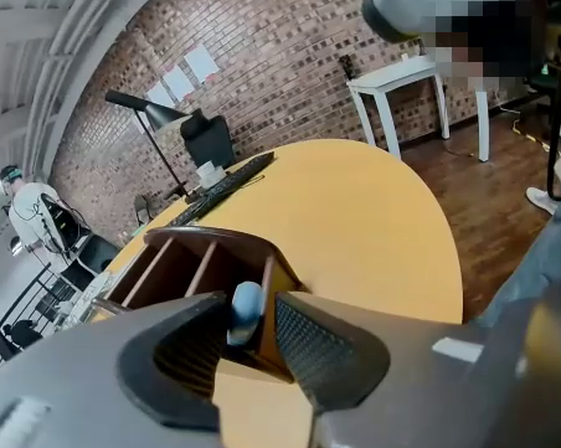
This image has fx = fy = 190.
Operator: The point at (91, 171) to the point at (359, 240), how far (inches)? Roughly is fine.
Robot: 143 in
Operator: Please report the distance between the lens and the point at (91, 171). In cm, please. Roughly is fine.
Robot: 199 cm
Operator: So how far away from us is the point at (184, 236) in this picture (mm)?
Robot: 179 mm
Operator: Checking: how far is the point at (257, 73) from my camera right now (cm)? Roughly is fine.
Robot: 127 cm
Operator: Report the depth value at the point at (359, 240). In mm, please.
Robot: 221 mm
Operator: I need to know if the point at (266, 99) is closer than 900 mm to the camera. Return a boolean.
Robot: false
